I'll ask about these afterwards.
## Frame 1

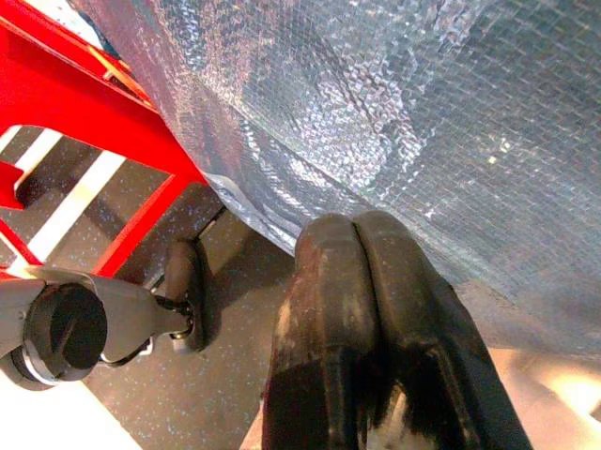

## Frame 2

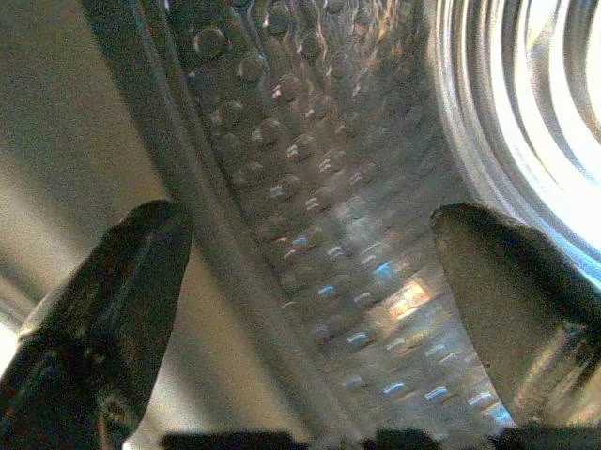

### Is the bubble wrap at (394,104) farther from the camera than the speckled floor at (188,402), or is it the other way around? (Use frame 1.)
The speckled floor.

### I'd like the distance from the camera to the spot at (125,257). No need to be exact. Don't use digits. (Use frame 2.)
Sixty-nine millimetres.

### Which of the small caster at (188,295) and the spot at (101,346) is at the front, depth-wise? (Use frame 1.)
The spot at (101,346).

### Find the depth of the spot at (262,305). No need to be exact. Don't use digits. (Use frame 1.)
Six hundred seventy-one millimetres.

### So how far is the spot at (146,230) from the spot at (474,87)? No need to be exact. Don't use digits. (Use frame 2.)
Four hundred eight millimetres.

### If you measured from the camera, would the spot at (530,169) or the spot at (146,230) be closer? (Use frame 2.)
The spot at (146,230).

